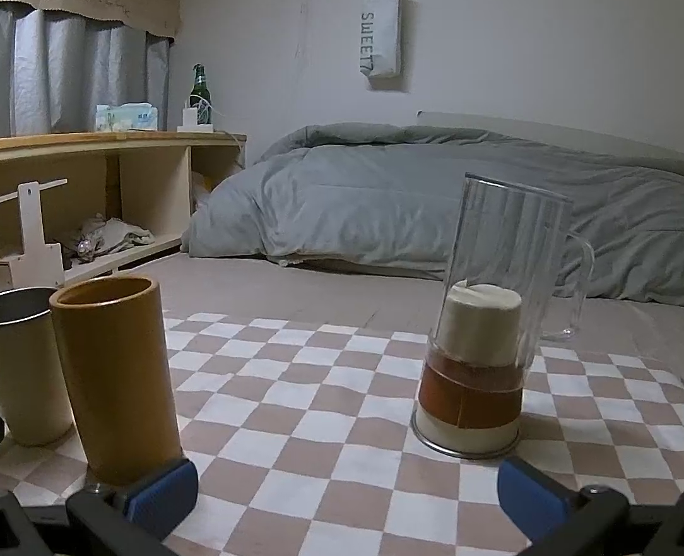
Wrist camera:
Is the point at 353,78 nearer to the camera than the point at 621,319, or the other way round? Answer: the point at 621,319
Is the distance from the camera to the point at 59,466 greater than the distance to the point at 308,156? Reply YES or NO. Answer: NO
Along the viewing direction, how far away is the point at 208,175? Measure in centimetres. Answer: 154.5 cm.
